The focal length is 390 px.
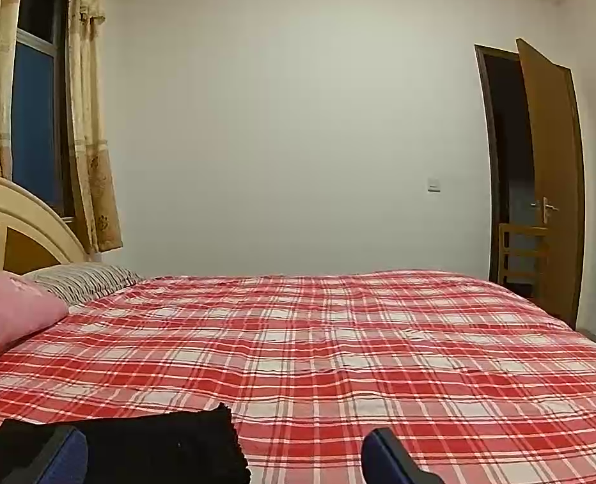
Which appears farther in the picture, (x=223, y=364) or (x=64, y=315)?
(x=64, y=315)

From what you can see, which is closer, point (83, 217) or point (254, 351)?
point (254, 351)

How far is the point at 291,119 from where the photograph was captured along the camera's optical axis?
2474mm

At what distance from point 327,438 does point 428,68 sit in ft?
8.673

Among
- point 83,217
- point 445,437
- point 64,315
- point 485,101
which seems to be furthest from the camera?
point 485,101

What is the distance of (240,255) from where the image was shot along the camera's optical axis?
2509 millimetres

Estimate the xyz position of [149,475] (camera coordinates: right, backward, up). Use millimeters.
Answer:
(-142, -318, -229)

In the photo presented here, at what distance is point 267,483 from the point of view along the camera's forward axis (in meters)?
0.368

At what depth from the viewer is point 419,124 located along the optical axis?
2.480 m

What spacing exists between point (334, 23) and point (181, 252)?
6.319 feet

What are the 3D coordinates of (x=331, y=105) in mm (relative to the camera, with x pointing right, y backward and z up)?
(244, -2475, 895)

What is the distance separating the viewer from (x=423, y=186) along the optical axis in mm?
2499

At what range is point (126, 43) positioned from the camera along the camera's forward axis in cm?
243.9

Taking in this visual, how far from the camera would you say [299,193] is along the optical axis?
248.3 centimetres

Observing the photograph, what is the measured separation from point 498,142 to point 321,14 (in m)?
1.475

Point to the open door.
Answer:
(551, 172)

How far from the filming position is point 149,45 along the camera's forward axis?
244.5cm

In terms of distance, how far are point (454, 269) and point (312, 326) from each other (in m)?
1.897
